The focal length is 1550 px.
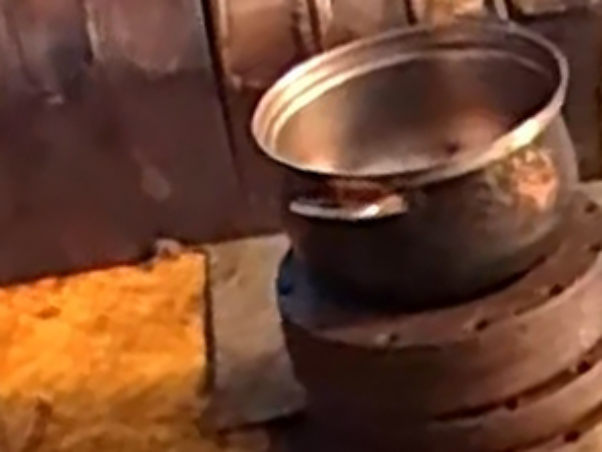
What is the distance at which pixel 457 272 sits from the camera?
3.313 feet

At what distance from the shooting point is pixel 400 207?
39.25 inches

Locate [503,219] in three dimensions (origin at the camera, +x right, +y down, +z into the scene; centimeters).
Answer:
(13.3, -0.4, 100.9)

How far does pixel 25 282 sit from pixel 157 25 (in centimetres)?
27.7

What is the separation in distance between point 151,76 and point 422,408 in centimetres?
51.6

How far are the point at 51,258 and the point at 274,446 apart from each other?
1.221 feet

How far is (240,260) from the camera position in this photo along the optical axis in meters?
1.436

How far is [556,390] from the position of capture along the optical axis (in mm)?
1033

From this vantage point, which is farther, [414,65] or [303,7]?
[303,7]

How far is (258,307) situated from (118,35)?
0.917 ft

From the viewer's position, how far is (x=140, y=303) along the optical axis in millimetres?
1421

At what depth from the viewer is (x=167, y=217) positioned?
1.452 m

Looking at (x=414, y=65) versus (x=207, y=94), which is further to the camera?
(x=207, y=94)

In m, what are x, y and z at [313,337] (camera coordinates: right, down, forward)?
(0.008, 0.074, 1.044)

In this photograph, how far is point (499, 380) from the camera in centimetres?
101.9

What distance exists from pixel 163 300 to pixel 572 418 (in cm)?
48.1

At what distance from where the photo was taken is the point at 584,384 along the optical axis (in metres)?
1.041

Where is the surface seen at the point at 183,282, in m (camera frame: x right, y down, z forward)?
(-0.107, 0.051, 1.430)

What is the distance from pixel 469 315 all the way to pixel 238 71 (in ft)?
1.544

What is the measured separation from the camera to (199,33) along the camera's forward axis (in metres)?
1.413
